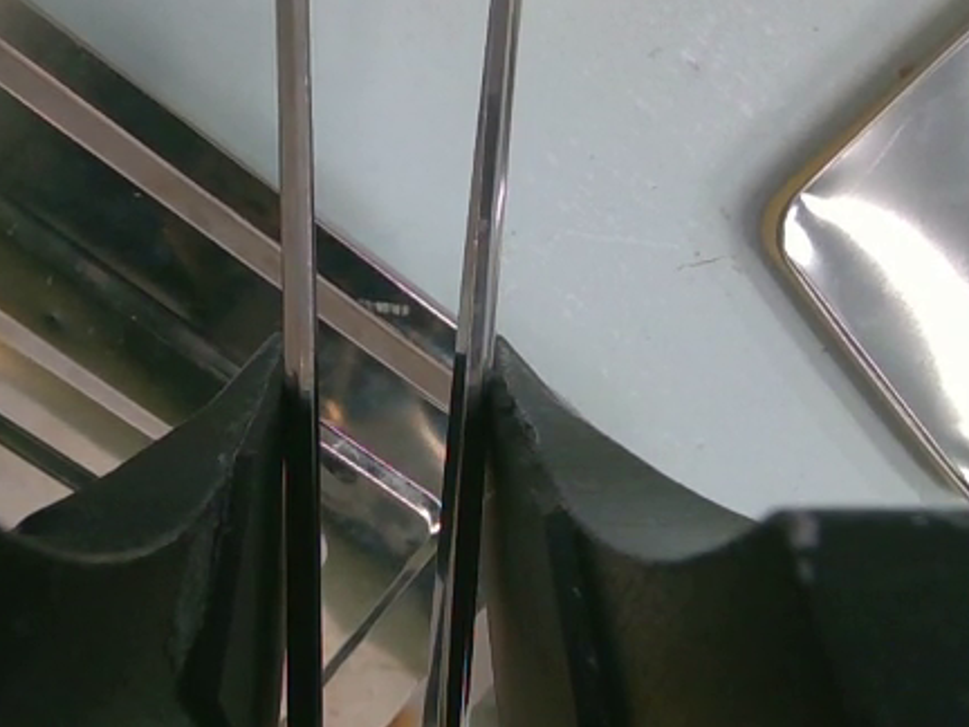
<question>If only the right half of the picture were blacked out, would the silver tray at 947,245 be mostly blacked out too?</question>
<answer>yes</answer>
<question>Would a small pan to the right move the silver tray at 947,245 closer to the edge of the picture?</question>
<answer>no</answer>
